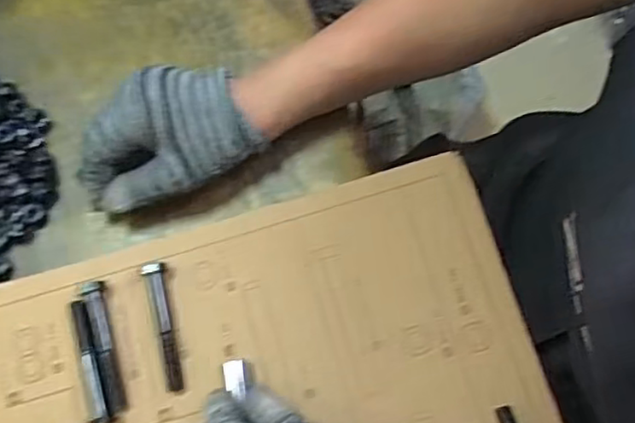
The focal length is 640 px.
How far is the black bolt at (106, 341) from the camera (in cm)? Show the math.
Opposite edges: (90, 281), (123, 412)
Real size ≈ 7.9 cm
Size in pixels = sqrt((123 - 90)^2 + (412 - 281)^2) = 135 px
Depth = focal length * real size / size in pixels = 640 * 7.9 / 135 = 37.5 cm
